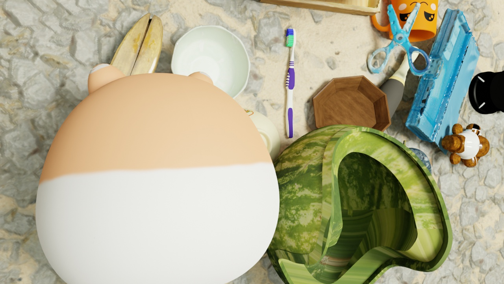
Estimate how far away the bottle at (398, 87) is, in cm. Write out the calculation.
Opposite edges: (418, 53), (390, 118)
Real size across the line of sight ≈ 13.1 cm
Size in the image = √((418 − 390)² + (118 − 53)²) = 71 px
Focal length ≈ 360 px
Distance = focal length × real size ÷ size in the image = 360 × 13.1 ÷ 71 = 66.4 cm
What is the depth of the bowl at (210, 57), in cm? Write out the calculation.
Opposite edges: (176, 41), (249, 72)
Real size across the line of sight ≈ 12.0 cm
Size in the image = √((249 − 176)² + (72 − 41)²) = 79 px
Distance = focal length × real size ÷ size in the image = 360 × 12.0 ÷ 79 = 54.7 cm
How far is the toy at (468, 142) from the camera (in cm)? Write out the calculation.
Opposite edges: (441, 145), (489, 145)
Real size across the line of sight ≈ 9.3 cm
Size in the image = 489 − 441 = 48 px
Distance = focal length × real size ÷ size in the image = 360 × 9.3 ÷ 48 = 69.8 cm
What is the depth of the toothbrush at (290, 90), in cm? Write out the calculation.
Opposite edges: (291, 28), (288, 137)
Real size across the line of sight ≈ 18.6 cm
Size in the image = √((291 − 288)² + (137 − 28)²) = 109 px
Distance = focal length × real size ÷ size in the image = 360 × 18.6 ÷ 109 = 61.4 cm
